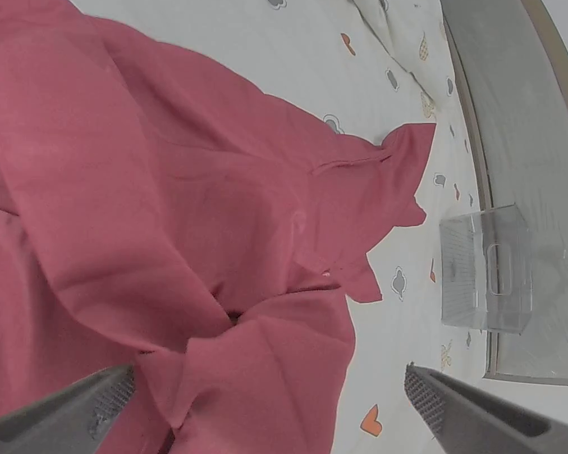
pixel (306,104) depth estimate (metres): 0.311
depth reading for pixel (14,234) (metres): 0.101
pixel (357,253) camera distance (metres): 0.287
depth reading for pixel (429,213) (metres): 0.502
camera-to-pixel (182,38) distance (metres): 0.216
